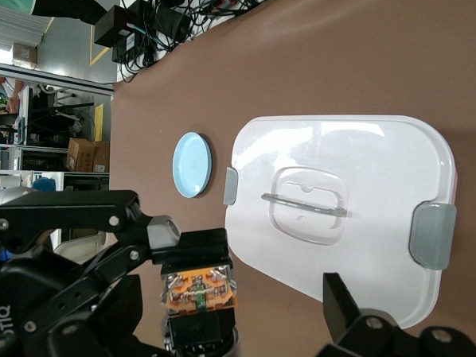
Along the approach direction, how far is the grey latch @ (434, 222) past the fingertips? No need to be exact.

133 millimetres

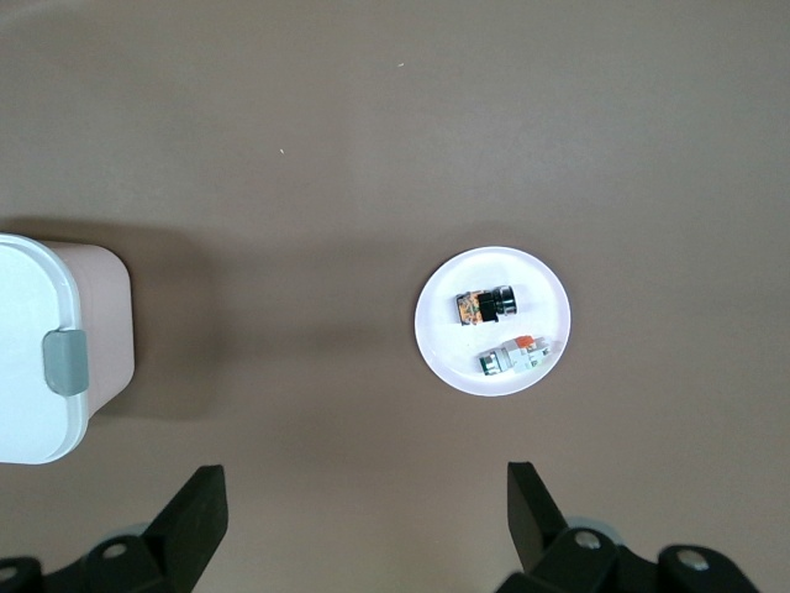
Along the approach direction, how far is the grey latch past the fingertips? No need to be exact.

296 millimetres

